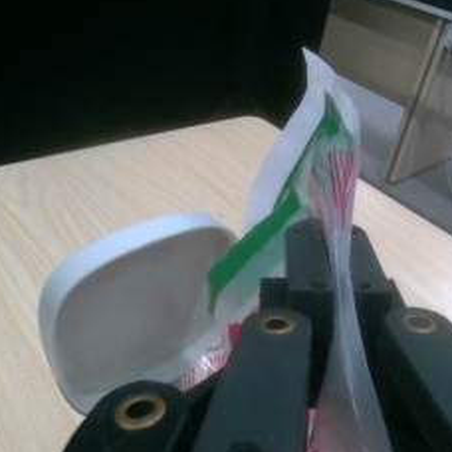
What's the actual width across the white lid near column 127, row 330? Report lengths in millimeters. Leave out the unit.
62
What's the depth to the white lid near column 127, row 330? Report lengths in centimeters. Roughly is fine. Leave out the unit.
16
